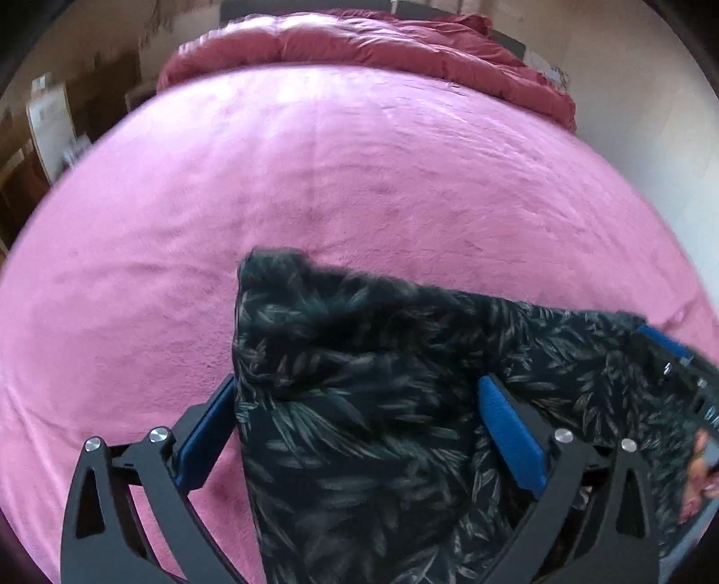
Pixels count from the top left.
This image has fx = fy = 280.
What is the depth separation between the spot at (218, 519) and the spot at (355, 98), the farther of the two? I need it in centimeters. Round it.
27

Looking at this photo, what's the depth of the spot at (329, 337)? I need it in centimeters. Round it.
10

Give me the depth of the spot at (241, 366). I need it in centimeters. Round it.
9

Say the depth of the spot at (209, 183). I need it in centimeters. Round it.
19

What's the depth to the spot at (304, 129)? I need it in centimeters. Round it.
25

how far away is the spot at (427, 116) from the camera in this shot
I need it in centimeters. Round it.
34

